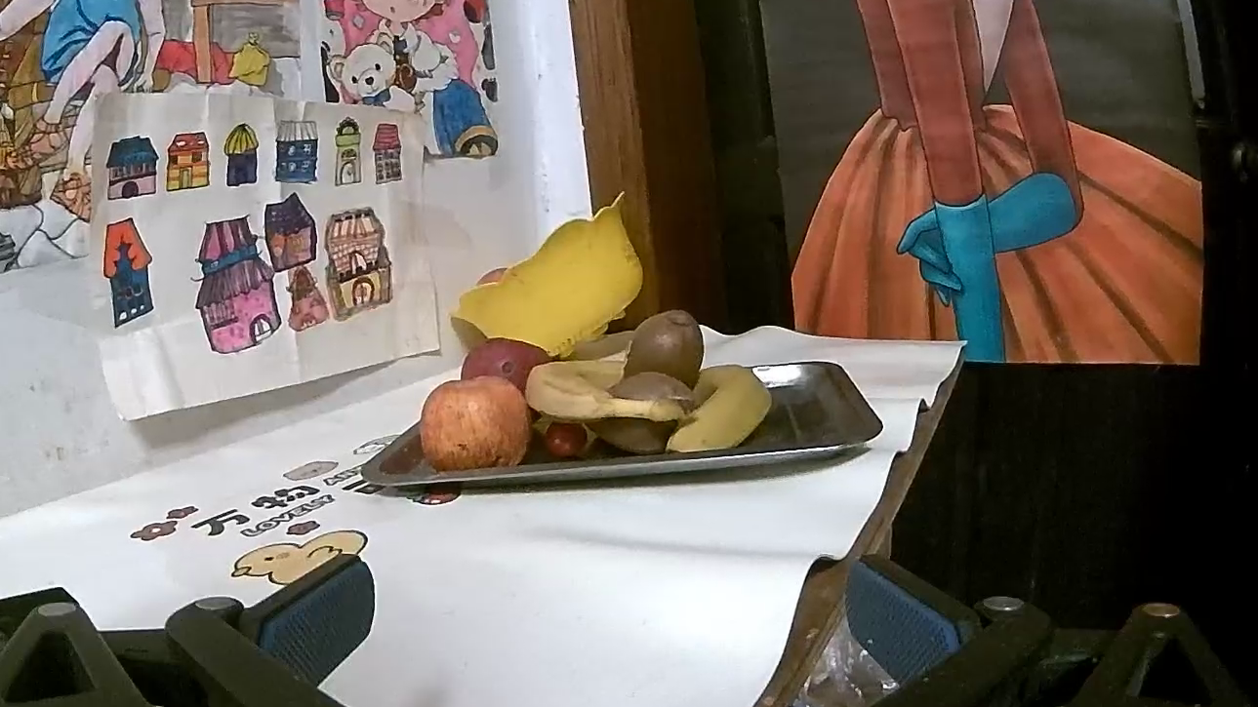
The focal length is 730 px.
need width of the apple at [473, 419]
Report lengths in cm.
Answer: 7
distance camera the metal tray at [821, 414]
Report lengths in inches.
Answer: 18
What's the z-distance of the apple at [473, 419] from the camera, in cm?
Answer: 42
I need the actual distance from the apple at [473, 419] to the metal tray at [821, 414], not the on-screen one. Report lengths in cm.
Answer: 22
